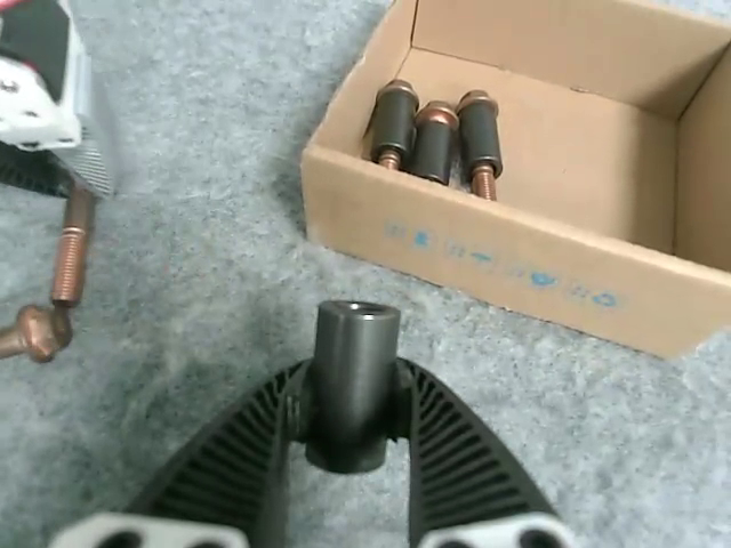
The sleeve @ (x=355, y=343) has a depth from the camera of 0.11 metres.
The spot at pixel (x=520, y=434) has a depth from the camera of 0.18 metres.
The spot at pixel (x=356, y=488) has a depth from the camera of 0.16 metres.
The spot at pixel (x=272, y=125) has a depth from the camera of 0.24 metres.
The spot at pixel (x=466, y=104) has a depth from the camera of 0.24 metres.
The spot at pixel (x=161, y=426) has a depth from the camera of 0.17 metres.
